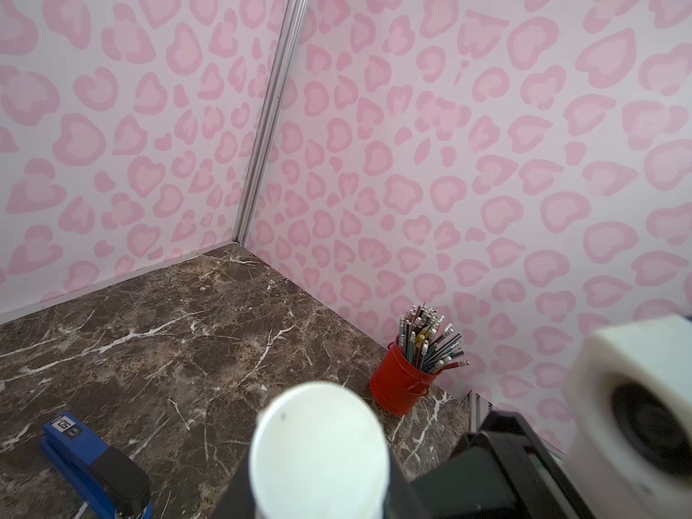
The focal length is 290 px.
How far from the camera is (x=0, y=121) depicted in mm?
312

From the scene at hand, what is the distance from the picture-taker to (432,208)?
66.0cm

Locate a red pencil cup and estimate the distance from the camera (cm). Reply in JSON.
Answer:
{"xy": [400, 386], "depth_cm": 53.7}

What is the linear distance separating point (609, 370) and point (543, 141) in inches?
24.13

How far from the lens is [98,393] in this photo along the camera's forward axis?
364 mm

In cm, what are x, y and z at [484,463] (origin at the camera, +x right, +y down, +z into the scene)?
(3.2, 4.4, 7.1)

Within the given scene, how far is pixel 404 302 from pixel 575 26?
55.5 centimetres

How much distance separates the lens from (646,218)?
54.3cm

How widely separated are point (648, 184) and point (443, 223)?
315mm

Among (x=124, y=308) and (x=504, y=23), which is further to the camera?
(x=504, y=23)

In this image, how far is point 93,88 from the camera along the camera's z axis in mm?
382

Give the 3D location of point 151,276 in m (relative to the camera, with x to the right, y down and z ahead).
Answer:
(-0.409, 0.032, 0.569)

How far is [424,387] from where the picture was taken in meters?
0.53

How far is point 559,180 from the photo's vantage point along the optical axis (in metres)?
0.57

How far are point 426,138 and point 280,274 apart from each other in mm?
462

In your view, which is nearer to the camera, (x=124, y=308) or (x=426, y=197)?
(x=124, y=308)

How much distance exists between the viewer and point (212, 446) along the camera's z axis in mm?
378

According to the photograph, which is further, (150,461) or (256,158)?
(256,158)

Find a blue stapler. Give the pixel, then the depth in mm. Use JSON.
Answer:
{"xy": [92, 459], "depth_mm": 274}
